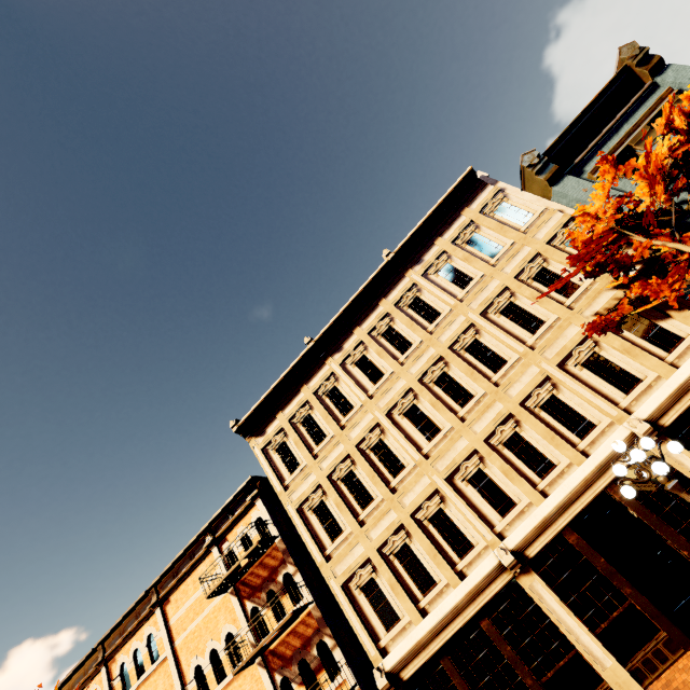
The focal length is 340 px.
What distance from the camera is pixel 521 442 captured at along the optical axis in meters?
10.6

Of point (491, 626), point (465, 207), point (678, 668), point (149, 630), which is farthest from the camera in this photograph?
point (149, 630)

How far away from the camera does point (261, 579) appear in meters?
14.0

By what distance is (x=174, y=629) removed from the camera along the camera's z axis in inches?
595

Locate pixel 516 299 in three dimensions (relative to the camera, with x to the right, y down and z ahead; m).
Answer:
(6.06, -1.61, 12.16)

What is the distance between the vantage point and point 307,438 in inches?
558

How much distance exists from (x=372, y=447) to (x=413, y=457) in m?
1.65

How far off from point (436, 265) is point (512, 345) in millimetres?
4523

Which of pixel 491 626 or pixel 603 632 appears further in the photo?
pixel 491 626

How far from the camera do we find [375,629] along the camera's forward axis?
35.3ft

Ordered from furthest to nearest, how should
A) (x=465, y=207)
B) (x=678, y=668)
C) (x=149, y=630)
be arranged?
(x=149, y=630) > (x=465, y=207) > (x=678, y=668)

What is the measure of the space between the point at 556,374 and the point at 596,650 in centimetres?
691

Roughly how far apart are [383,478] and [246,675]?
30.5ft

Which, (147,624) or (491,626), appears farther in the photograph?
(147,624)

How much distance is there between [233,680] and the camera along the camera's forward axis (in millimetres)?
13172

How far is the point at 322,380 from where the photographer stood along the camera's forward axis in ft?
48.1

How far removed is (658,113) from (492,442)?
12379 millimetres

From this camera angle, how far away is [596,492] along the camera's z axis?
9.27 meters

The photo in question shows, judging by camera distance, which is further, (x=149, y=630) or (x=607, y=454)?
(x=149, y=630)

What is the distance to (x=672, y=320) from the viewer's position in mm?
9938

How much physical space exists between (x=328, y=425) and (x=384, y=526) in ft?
13.6

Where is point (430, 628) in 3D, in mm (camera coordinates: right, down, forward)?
(2424, 8004, 9758)

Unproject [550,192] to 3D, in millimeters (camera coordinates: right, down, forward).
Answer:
(7414, -5507, 12453)
